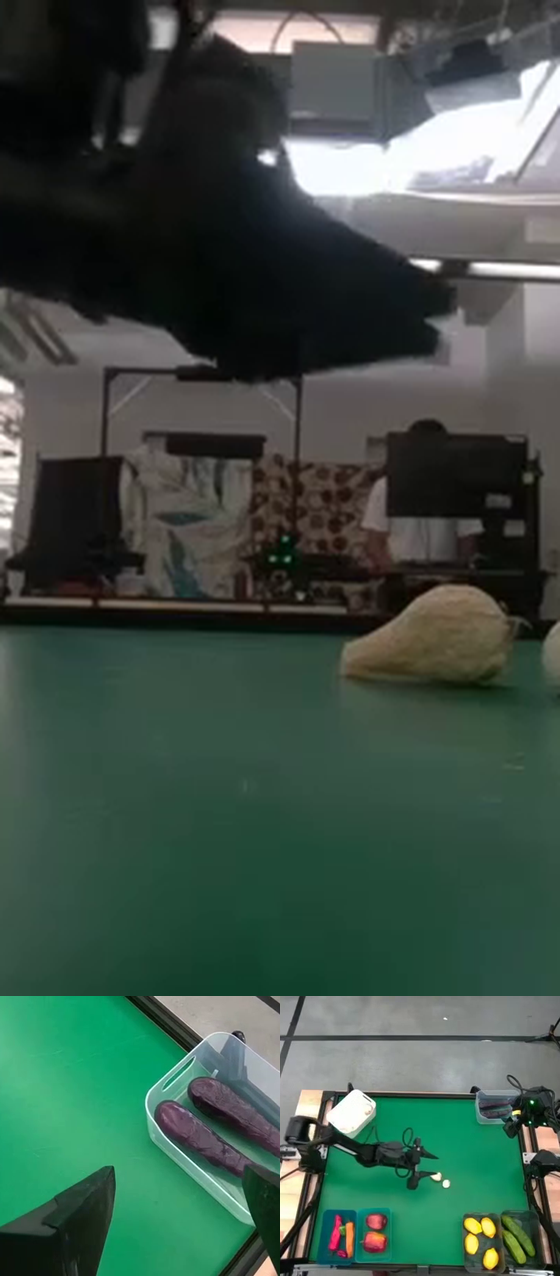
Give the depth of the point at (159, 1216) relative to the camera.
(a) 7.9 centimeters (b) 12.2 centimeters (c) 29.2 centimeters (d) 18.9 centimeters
(c) 29.2 centimeters
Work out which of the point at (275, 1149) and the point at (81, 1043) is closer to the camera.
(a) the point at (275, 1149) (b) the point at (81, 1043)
(a) the point at (275, 1149)
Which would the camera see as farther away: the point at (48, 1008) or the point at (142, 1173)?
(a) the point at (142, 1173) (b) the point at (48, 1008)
(b) the point at (48, 1008)
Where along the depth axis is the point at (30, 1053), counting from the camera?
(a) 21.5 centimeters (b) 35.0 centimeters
(b) 35.0 centimeters
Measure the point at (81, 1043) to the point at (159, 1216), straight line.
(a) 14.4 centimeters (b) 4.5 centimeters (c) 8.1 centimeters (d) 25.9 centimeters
(d) 25.9 centimeters
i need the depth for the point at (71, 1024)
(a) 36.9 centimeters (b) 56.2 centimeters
(a) 36.9 centimeters
